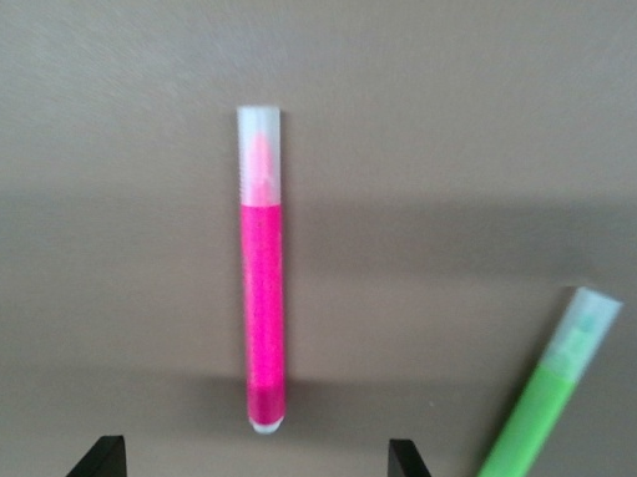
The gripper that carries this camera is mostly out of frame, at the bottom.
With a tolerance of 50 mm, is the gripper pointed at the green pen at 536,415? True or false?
false
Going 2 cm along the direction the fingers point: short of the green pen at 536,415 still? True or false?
true
